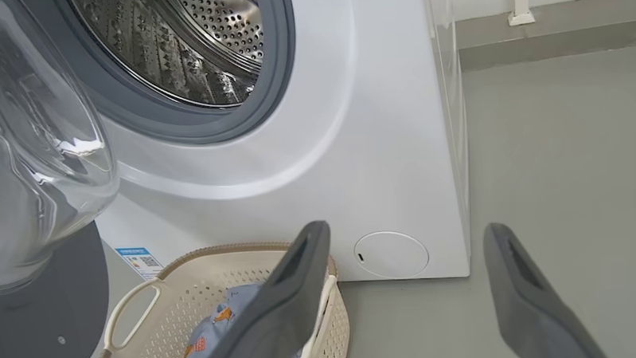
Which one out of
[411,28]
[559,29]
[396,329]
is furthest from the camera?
[559,29]

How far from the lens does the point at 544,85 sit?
0.821 metres

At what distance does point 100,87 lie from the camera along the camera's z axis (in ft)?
1.565

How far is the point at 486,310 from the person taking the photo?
481 millimetres

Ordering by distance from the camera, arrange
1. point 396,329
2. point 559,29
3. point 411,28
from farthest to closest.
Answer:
1. point 559,29
2. point 396,329
3. point 411,28

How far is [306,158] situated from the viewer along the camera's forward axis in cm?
45.4

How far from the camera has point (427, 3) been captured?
11.98 inches

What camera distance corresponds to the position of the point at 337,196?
0.467 metres

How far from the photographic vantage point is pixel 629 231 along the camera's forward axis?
0.475 meters

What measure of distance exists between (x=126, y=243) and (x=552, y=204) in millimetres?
670

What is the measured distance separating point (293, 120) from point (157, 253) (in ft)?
1.192

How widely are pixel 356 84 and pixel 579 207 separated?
42.3 centimetres

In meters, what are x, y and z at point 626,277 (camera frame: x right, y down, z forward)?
(0.387, 0.128, 0.432)

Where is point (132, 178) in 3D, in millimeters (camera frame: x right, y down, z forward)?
(-228, -1, 535)

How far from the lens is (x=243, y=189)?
1.680ft

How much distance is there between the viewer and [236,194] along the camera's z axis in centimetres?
51.4

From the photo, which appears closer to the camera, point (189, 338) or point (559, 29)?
point (189, 338)

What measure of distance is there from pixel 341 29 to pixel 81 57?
0.298 m

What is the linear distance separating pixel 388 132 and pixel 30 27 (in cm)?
30.4

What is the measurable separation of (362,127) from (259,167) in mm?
157

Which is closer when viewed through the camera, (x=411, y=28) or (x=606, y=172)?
(x=411, y=28)

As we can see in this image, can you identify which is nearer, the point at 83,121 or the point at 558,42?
the point at 83,121

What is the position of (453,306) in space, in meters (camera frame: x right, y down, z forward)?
(0.180, 0.173, 0.505)
